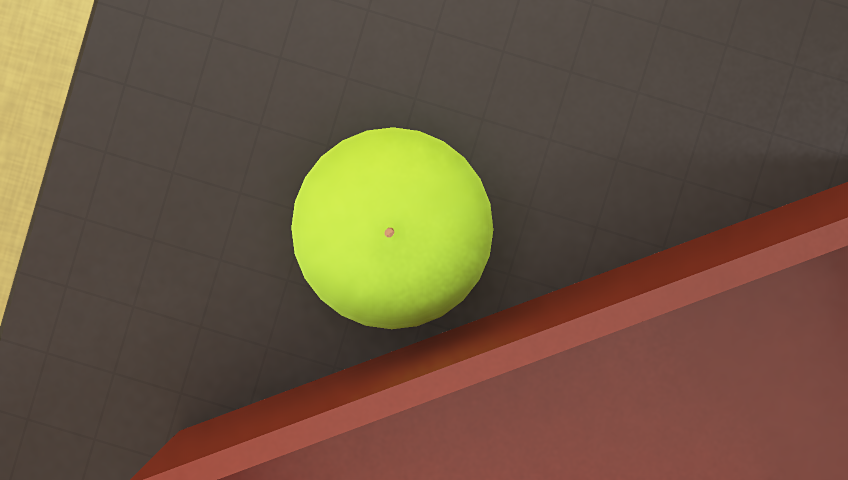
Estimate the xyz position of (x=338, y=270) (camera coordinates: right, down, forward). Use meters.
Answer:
(-0.025, 0.009, 0.344)

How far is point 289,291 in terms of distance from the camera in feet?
1.299

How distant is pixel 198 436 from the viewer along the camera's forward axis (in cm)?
36.7

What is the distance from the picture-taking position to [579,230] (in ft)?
1.296

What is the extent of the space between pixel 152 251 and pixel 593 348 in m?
0.149

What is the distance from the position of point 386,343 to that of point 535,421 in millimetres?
55

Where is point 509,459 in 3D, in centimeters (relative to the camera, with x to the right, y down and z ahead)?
(2.8, 7.2, 39.5)

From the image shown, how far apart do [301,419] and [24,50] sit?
3.360 feet

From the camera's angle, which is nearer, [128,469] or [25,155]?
[128,469]

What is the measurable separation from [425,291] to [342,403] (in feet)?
0.138

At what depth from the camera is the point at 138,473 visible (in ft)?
1.107

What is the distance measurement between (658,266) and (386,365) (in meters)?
0.088

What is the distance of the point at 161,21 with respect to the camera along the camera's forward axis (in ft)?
1.287

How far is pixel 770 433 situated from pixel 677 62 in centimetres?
12.6

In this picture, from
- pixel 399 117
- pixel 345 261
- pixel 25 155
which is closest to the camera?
pixel 345 261

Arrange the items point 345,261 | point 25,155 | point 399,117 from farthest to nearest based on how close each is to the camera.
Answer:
point 25,155 → point 399,117 → point 345,261

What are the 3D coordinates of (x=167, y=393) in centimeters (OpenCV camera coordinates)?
(-8.5, 5.1, 39.8)

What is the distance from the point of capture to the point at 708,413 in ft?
1.295

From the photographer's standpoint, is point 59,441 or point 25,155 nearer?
point 59,441

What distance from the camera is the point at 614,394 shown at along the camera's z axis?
1.294 ft

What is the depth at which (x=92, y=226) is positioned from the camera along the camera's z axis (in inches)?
15.56

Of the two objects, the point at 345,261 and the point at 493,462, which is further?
the point at 493,462

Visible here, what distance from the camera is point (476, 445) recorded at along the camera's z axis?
0.395m
